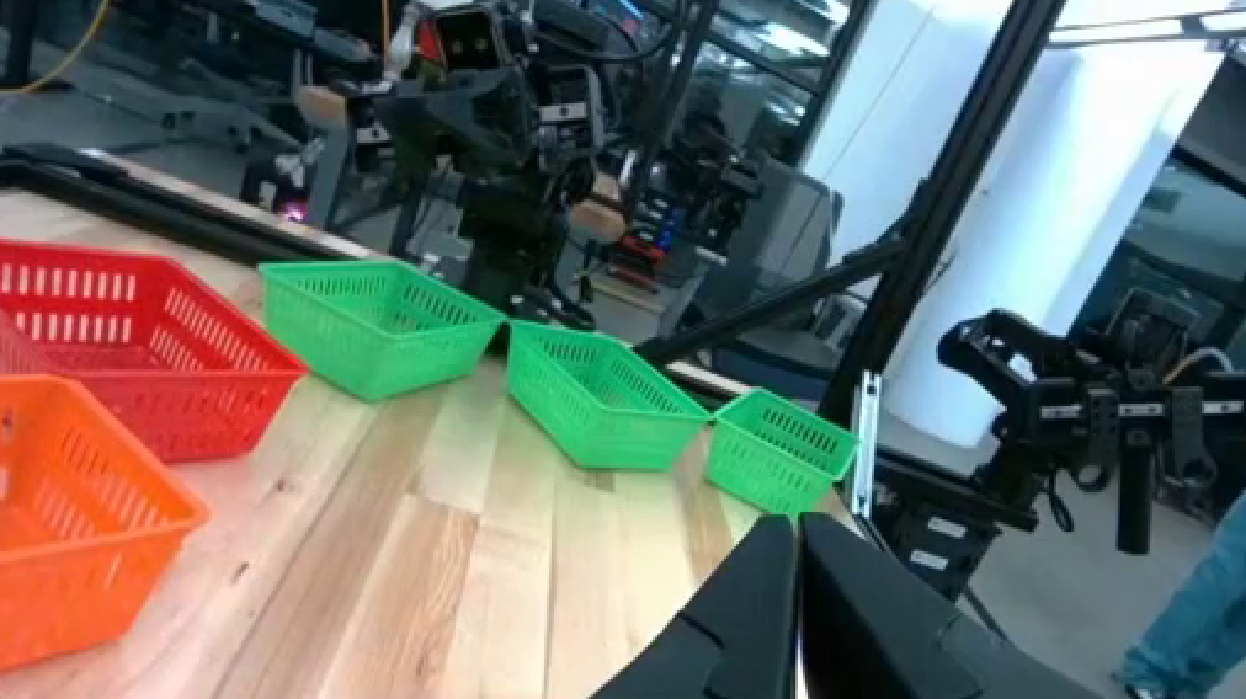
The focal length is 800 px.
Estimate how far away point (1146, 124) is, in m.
4.163
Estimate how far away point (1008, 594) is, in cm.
340.4
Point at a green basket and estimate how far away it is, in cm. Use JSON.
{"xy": [375, 296], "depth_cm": 64.9}
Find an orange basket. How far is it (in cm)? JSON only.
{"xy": [62, 515], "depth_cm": 31.3}
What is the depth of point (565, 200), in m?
0.723
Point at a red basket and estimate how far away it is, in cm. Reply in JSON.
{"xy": [97, 316], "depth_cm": 45.6}
